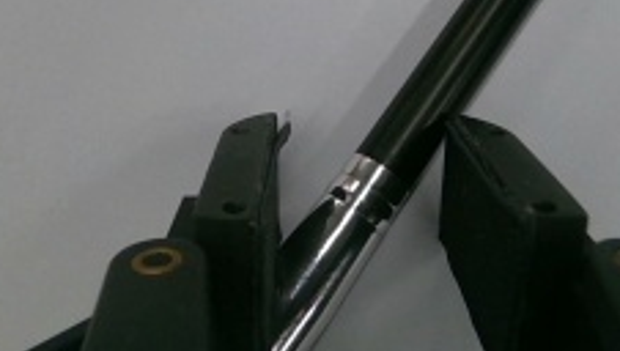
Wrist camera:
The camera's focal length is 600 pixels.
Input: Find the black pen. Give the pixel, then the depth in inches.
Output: [486, 9], 3.7 inches
